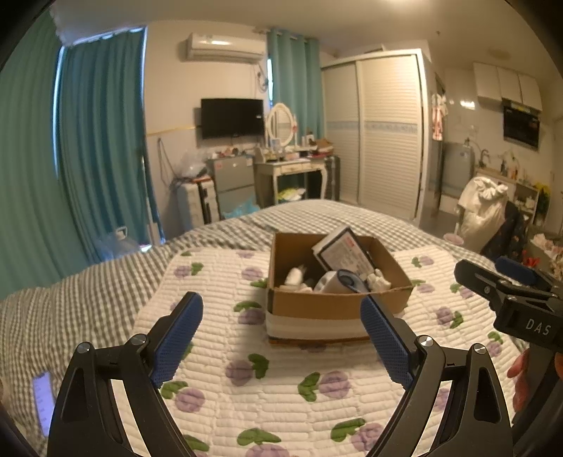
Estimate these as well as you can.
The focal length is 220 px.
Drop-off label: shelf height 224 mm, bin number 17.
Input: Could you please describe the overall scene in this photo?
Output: A cardboard box holding several items sits on a bed with a white quilt patterned with purple flowers and green leaves, with black gripper fingers in the foreground. Behind the bed are teal curtains, a wall-mounted screen, an air conditioner, a vanity table with a mirror and a wardrobe with sliding doors.
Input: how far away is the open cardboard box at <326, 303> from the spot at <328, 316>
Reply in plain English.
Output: Around 0.9 inches, point to point.
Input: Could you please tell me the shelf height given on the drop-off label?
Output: The shelf height on the label is 224 mm.
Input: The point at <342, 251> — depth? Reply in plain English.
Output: Depth: 15.0 inches.
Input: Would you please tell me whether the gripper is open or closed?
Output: The gripper is open.
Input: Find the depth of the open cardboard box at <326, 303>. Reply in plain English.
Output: Its depth is about 10.4 inches.
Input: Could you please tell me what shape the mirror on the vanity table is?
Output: The mirror is oval.
